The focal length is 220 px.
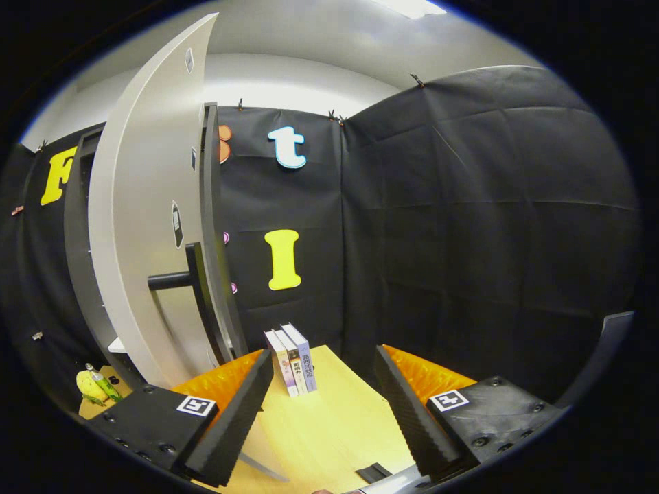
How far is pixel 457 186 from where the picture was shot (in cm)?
61.5

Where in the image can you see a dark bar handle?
(178, 280)

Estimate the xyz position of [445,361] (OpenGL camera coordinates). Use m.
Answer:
(0.448, -0.491, -0.669)

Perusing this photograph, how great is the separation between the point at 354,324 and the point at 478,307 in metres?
0.63

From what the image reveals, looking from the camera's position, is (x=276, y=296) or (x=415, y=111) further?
(x=276, y=296)

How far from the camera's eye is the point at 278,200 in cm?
90.6

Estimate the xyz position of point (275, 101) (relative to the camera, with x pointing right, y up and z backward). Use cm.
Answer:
(-25.8, 84.0, -87.8)

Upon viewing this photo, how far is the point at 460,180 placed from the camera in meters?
0.60

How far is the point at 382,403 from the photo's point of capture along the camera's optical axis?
18.80 inches

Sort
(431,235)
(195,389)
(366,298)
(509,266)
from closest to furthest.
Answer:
(195,389), (509,266), (431,235), (366,298)

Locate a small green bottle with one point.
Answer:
(107, 389)

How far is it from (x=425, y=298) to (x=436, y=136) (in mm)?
670

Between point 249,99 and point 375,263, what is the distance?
3.563 feet

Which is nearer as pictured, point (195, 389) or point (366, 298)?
point (195, 389)

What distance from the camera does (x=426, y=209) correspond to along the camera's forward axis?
0.72 metres

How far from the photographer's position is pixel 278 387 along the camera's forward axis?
58.8 centimetres

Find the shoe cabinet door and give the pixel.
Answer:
(147, 226)

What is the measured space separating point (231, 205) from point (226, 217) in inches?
2.35

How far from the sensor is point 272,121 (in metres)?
0.87

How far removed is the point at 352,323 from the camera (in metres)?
1.06

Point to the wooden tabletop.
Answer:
(329,425)
